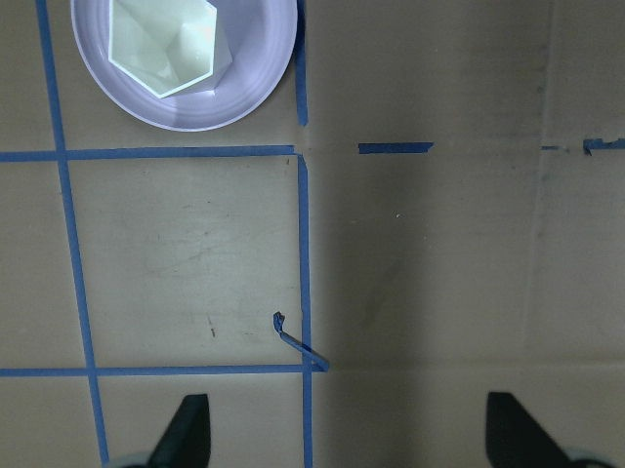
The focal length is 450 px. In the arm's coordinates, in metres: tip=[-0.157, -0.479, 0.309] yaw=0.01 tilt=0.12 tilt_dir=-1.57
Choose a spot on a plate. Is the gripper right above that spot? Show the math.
Plate: at (261, 26)
Where the gripper would land: (327, 223)
Offset right in the picture ≈ -0.061 m
Offset up in the picture ≈ 0.188 m
Picture right, in the arm's axes = (cos(yaw), sin(yaw)) = (cos(0.01), sin(0.01)) = (1.000, 0.010)
Picture up, in the arm's axes = (-sin(yaw), cos(yaw)) = (-0.010, 1.000)
Move = offset right × picture right + offset up × picture up = -0.061 × (1.000, 0.010) + 0.188 × (-0.010, 1.000) = (-0.063, 0.187) m
Goal = tip + move = (-0.157, -0.479) + (-0.063, 0.187) = (-0.220, -0.292) m
Distance to move = √((-0.063)² + 0.187²) = 0.197 m
Lined up (within 0.02 m)? 0.197 ≥ 0.02, so no
